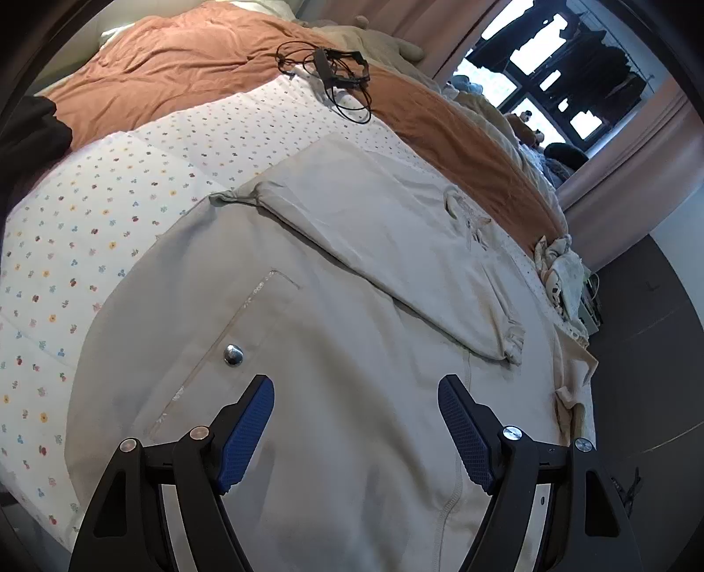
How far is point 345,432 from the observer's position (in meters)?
0.192

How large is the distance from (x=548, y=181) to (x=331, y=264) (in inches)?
71.62

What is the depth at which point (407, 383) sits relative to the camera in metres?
0.259

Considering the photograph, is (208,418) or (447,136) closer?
(208,418)

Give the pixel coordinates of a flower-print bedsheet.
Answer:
(88, 229)

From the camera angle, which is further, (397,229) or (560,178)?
(560,178)

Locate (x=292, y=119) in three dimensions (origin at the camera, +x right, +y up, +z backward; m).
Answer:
(-0.120, 0.358, -0.424)

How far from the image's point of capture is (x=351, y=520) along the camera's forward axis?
6.27 inches

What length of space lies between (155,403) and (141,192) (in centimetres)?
21.3

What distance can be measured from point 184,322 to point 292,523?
0.165m

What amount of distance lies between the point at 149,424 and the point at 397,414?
0.193 meters

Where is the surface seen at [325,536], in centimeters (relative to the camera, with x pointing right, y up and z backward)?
(-2.1, -17.0, -14.4)

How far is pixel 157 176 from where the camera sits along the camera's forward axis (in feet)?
0.708

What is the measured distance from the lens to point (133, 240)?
6.97 inches

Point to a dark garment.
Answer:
[31,131]

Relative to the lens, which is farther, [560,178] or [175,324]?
[560,178]

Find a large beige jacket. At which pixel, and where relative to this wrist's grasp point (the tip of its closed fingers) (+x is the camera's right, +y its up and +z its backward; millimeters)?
[334,316], offset (-18, 24, -116)

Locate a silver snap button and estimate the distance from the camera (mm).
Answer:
(233, 354), 179 mm

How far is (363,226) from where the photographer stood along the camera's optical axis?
1.131 feet

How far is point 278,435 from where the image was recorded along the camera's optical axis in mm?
168

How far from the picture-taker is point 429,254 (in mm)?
391

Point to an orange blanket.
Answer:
(185, 66)
